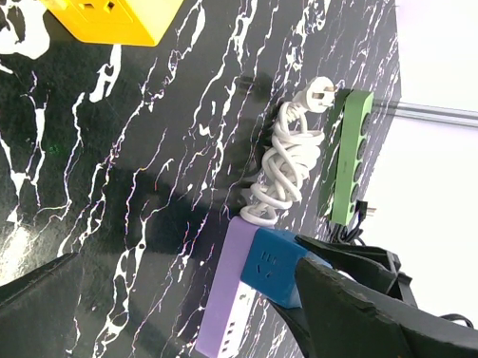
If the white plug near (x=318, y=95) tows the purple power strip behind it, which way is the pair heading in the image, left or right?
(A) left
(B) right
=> (B)
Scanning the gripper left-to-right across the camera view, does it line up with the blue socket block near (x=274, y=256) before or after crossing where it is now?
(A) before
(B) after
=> (B)
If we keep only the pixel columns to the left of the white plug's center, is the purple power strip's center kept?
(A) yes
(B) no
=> (A)
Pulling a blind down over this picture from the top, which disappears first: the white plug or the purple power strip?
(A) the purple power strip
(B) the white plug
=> (B)
